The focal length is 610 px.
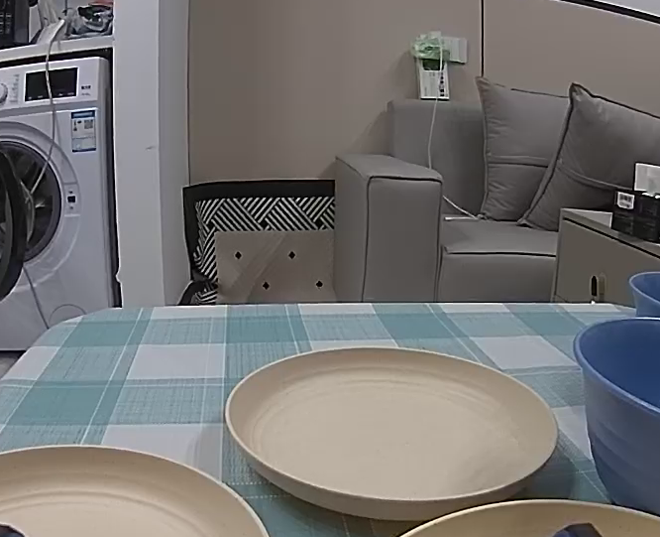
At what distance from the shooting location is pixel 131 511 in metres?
0.267

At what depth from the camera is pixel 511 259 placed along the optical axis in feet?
4.733

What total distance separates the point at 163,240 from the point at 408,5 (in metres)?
1.204

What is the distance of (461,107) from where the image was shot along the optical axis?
197.6cm

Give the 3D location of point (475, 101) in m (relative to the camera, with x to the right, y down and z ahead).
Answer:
(0.513, -0.596, 2.063)

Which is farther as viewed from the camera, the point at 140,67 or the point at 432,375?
the point at 140,67

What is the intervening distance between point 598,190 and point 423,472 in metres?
1.550

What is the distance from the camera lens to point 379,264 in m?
1.442

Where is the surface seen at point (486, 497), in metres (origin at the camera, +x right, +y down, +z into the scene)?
(0.074, 0.104, 0.261)

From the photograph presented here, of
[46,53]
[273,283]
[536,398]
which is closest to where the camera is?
[536,398]

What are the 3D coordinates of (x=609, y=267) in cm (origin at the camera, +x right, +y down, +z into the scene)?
(51.3, -1.4, 103.6)

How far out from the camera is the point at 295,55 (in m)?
2.048

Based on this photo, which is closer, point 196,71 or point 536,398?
point 536,398

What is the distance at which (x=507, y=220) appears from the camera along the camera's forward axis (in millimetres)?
1892

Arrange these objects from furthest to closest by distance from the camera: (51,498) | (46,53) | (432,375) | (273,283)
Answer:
(273,283), (46,53), (432,375), (51,498)

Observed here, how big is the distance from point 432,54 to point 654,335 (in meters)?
1.854

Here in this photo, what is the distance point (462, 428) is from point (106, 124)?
4.739ft

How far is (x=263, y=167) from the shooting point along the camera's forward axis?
84.13 inches

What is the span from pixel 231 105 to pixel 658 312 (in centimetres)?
188.5

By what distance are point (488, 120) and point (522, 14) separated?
0.551 meters

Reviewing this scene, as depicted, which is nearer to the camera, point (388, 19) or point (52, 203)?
point (52, 203)

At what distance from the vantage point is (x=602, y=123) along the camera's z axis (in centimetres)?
157.2

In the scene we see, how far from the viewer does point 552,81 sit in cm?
212.5
